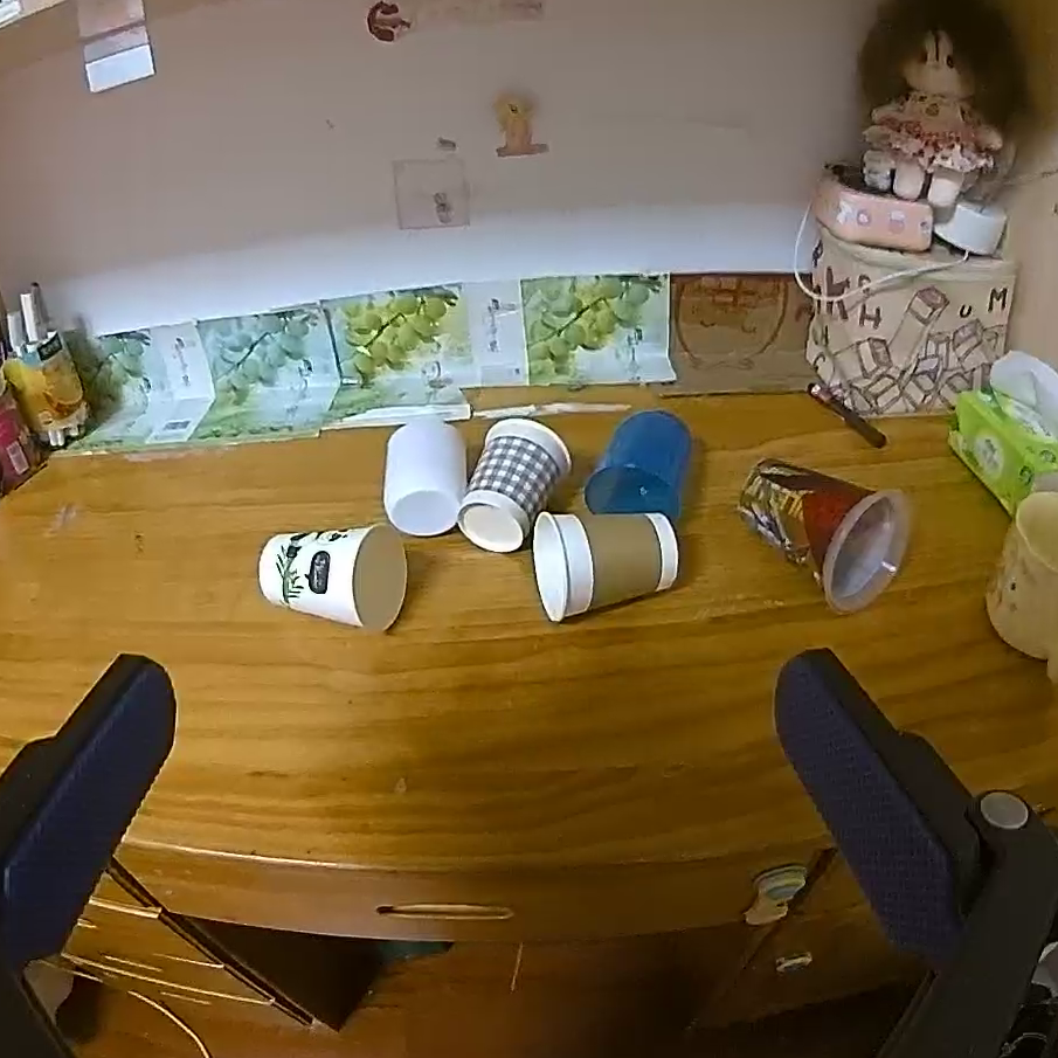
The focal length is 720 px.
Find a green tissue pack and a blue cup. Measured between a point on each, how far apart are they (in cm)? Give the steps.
Green tissue pack: pixel (1002, 438), depth: about 48.4 cm
Blue cup: pixel (638, 475), depth: about 51.6 cm
Gap across the image: about 32.0 cm
Depth gap = 51.6 - 48.4 = 3.2 cm
Distance = sqrt(gap across the image^2 + depth gap^2) = sqrt(32.0^2 + 3.2^2) = 32.2 cm
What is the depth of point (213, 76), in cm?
61.3
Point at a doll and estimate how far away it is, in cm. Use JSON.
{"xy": [944, 80], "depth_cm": 49.1}
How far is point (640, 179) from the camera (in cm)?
66.3
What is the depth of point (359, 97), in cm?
62.9
